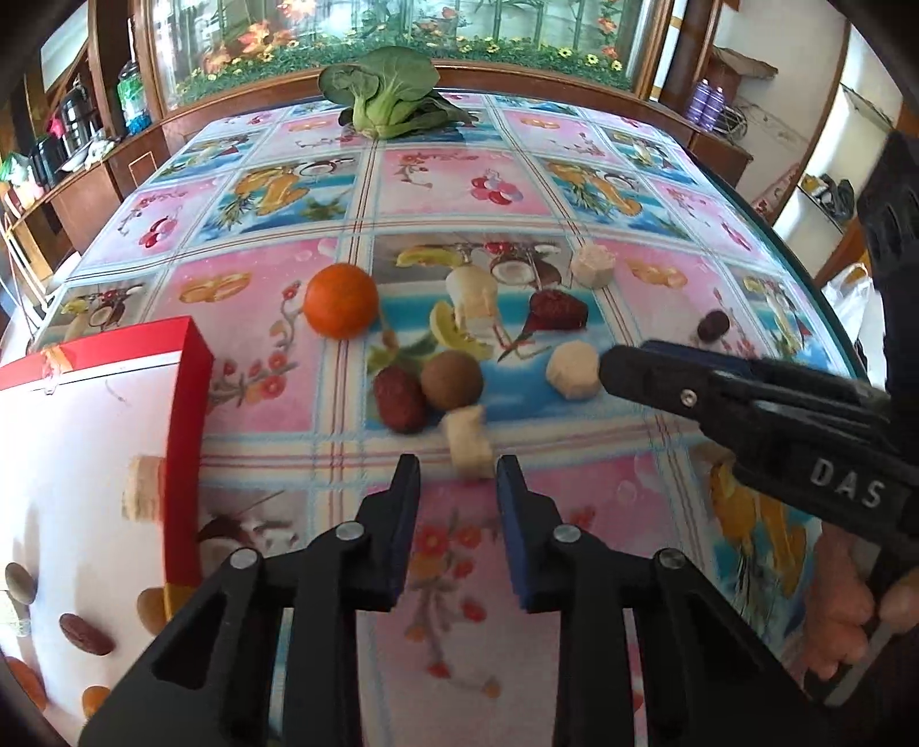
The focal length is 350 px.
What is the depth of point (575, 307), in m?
0.162
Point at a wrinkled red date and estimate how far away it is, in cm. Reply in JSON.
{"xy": [398, 398], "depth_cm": 12.7}
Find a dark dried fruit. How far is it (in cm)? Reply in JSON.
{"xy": [714, 326], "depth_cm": 16.8}
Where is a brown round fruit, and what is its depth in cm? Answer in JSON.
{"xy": [451, 380], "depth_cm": 12.6}
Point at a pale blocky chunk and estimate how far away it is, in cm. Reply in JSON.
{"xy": [468, 440], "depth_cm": 11.6}
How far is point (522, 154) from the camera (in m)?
0.289
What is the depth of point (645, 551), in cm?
11.4
